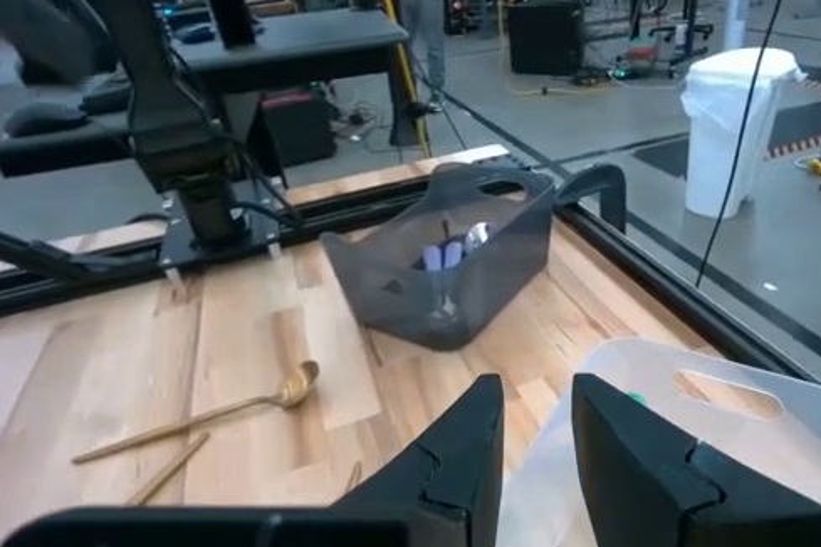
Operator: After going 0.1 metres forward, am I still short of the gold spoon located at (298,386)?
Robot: yep
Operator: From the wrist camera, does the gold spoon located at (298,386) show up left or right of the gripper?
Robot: I'm going with left.
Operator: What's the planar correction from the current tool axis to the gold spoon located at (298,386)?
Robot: Move 0.158 metres to the left and 0.150 metres down.
